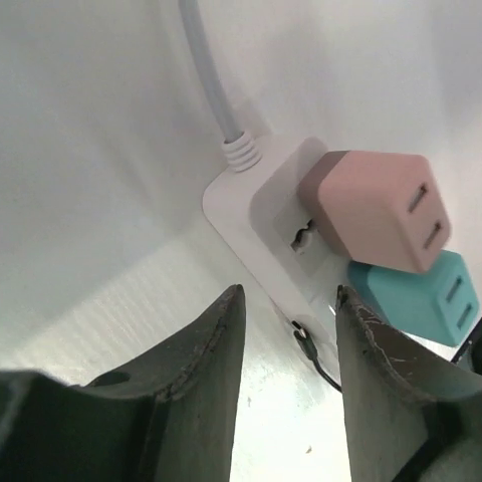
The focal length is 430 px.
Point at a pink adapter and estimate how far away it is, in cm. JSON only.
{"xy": [368, 191], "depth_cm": 14.5}
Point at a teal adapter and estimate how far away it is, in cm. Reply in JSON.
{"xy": [426, 303], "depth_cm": 16.8}
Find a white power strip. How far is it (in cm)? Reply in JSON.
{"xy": [258, 216], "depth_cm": 16.0}
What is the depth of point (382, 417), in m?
0.067
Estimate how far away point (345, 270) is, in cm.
19.5
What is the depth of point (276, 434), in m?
0.227
